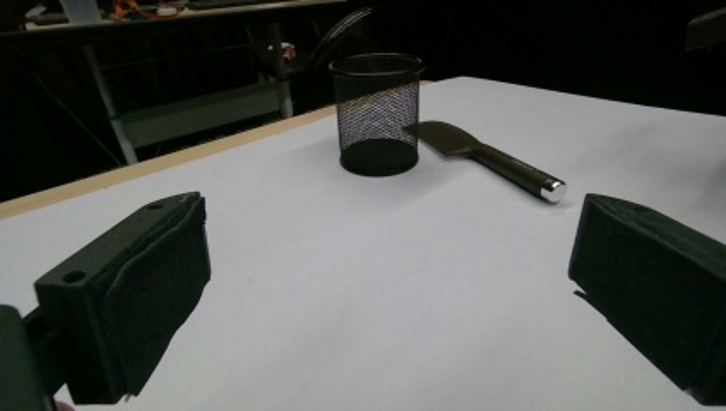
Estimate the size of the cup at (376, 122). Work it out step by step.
Real span ≈ 12.1 cm
Endpoints: (376, 53), (376, 175)
Apparent span = 175 - 53 = 122 px
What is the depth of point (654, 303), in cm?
6.8
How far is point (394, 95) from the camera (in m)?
0.324
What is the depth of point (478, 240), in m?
0.275
